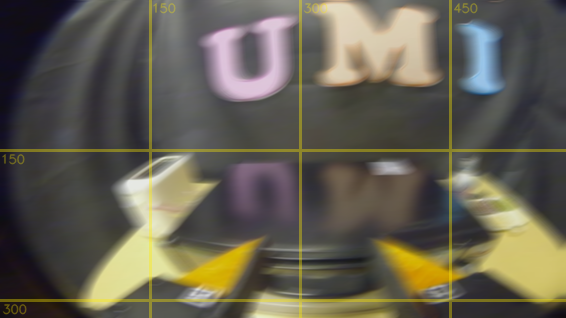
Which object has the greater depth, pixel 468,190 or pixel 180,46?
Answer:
pixel 180,46
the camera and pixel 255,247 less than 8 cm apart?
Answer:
no
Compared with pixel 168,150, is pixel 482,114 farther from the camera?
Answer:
no
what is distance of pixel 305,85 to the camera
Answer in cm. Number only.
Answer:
56.3
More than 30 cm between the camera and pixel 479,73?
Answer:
yes
